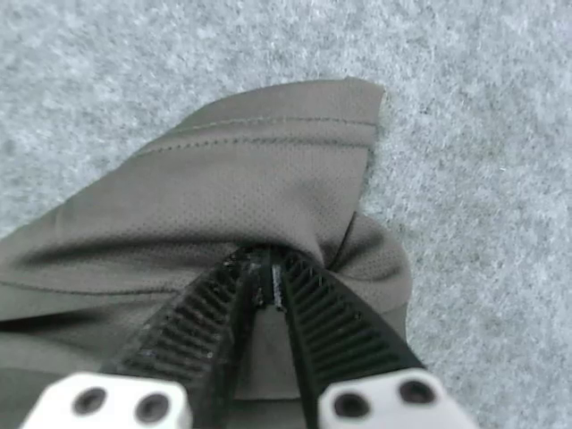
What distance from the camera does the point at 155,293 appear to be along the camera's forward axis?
12.5 centimetres

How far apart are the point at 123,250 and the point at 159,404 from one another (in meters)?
0.062

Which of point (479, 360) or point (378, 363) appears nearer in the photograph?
point (378, 363)

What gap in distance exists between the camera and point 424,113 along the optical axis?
14.6cm

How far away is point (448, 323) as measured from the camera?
6.06 inches

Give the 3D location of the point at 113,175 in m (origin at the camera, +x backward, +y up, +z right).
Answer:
(-0.122, 0.010, -0.050)

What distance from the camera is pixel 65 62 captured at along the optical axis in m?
0.121

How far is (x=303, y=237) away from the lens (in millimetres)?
126

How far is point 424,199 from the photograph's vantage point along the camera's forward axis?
0.486ft

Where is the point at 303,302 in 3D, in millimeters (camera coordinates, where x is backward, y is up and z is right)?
(-100, -23, 5)

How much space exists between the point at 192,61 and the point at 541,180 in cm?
13.9

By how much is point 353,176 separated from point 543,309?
100mm

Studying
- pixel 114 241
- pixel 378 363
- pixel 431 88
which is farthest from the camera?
pixel 431 88

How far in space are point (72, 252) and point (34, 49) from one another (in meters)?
0.060

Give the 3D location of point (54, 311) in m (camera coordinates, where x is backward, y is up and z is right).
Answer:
(-0.121, -0.030, -0.067)

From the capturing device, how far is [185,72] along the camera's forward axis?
0.422 feet

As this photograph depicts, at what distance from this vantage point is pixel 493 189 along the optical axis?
155 millimetres

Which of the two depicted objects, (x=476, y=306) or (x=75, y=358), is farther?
(x=476, y=306)

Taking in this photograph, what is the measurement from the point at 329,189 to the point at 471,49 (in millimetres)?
77

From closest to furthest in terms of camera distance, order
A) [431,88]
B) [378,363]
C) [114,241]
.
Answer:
[378,363]
[114,241]
[431,88]

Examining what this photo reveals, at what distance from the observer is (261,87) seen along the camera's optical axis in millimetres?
134

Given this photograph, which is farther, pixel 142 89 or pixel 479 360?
pixel 479 360
